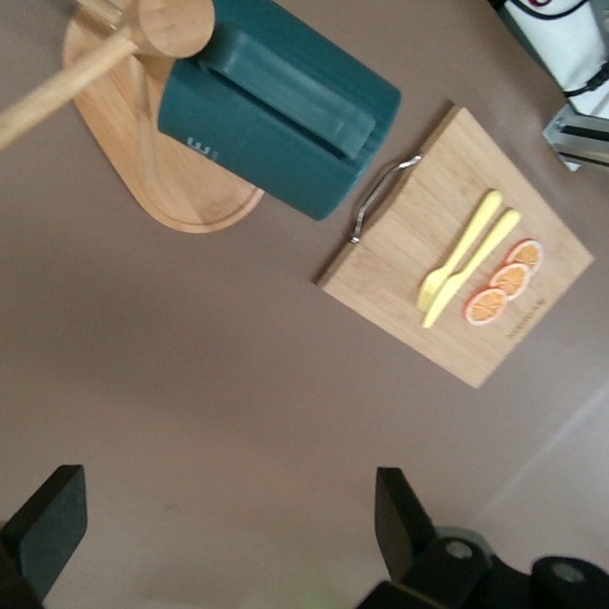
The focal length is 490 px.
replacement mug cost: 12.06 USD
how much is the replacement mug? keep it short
12.06 USD
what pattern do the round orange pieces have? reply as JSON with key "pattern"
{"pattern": "citrus slice segments"}
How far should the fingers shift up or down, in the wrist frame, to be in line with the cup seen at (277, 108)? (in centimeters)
Estimate: 13.9 cm up.
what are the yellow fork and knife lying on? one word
board
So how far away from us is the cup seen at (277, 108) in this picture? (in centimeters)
It's about 19.5 cm away.
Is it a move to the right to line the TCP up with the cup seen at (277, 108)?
yes
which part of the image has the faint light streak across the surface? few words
lower right
